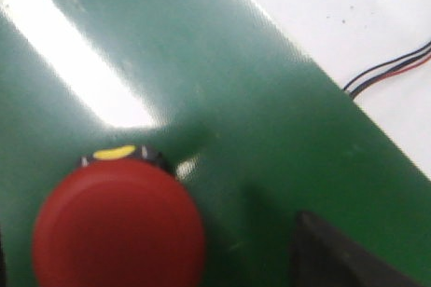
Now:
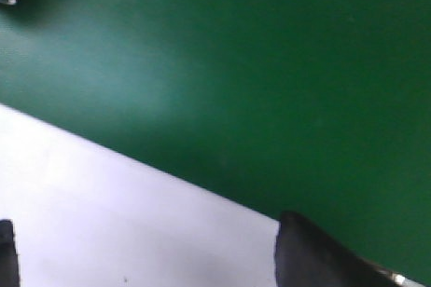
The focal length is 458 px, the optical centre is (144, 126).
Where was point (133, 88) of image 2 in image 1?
out of view
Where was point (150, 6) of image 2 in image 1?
out of view
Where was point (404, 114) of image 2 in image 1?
out of view
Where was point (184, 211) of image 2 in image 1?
out of view
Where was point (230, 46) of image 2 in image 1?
out of view
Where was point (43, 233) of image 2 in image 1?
out of view
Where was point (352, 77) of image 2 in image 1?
out of view
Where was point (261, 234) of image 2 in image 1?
out of view
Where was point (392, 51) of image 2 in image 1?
out of view
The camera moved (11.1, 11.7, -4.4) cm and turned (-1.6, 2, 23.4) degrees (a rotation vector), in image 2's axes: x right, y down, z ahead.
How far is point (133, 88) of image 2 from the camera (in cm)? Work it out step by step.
Same point in image 1: out of view, so can't triangulate
Estimated depth ≈ 21.8 cm
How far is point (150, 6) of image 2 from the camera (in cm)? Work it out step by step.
Same point in image 1: out of view, so can't triangulate
Estimated depth ≈ 21.9 cm
